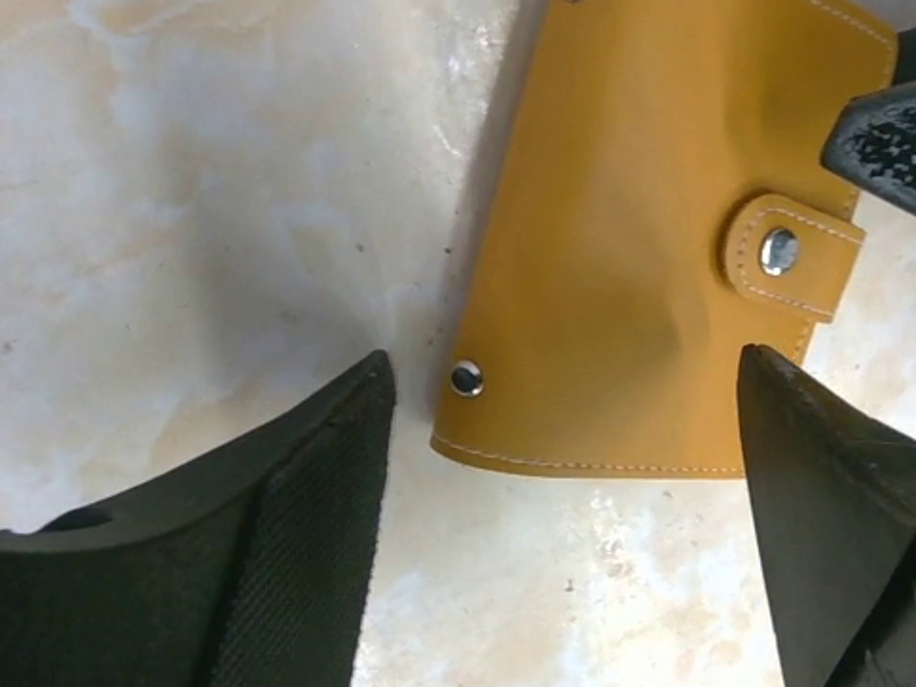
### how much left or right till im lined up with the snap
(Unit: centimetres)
right: 4.2 centimetres

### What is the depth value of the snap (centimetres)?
16.5 centimetres

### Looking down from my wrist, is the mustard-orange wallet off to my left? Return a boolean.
false

